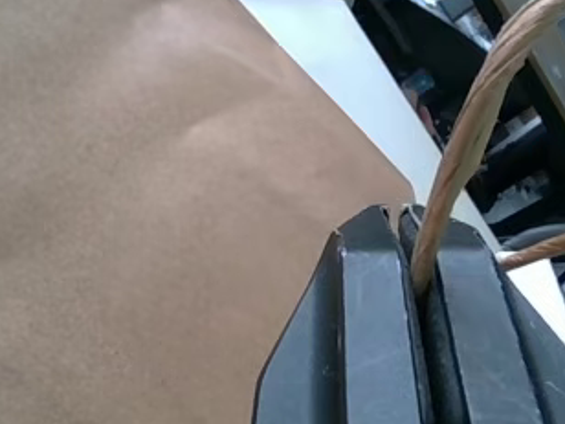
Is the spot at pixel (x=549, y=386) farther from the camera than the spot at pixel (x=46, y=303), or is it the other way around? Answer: The spot at pixel (x=46, y=303)
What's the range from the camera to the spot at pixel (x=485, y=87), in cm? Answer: 7.6 cm
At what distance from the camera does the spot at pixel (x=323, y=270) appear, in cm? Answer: 7.8 cm
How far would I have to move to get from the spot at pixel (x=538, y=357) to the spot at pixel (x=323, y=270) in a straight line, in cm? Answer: 2.3 cm
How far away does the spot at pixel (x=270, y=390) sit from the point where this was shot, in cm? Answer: 6.6 cm
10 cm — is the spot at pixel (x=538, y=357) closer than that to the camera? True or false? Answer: True
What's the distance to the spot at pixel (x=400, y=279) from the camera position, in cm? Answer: 7.4 cm
